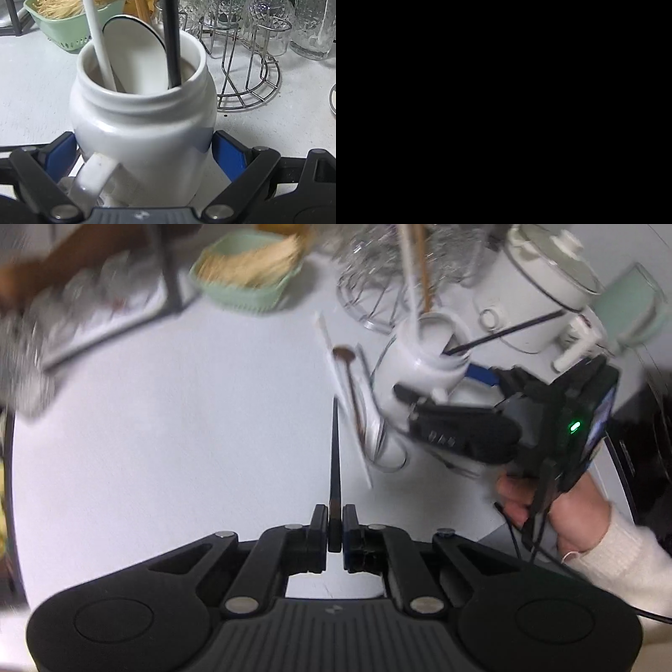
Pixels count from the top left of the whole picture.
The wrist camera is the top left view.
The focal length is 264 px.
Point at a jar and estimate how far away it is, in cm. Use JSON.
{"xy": [142, 115], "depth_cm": 10.3}
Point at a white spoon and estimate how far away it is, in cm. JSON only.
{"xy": [131, 51], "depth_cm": 12.8}
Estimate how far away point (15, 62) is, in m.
0.349
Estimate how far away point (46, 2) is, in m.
0.376
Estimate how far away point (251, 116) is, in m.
0.256
